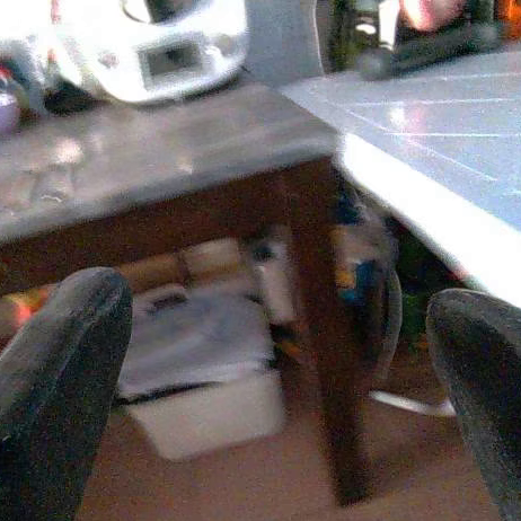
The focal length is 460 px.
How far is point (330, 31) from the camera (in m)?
0.964
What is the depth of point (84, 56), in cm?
95.7
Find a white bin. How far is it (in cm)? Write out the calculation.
Pixel: (205, 396)
Edges: (146, 435), (283, 400)
Size in the image = sqrt((283 - 146)^2 + (435 - 400)^2) = 141 px
Actual size ≈ 31.3 cm
Depth = focal length * actual size / size in the image = 460 * 31.3 / 141 = 102.1 cm
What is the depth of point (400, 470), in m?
0.924
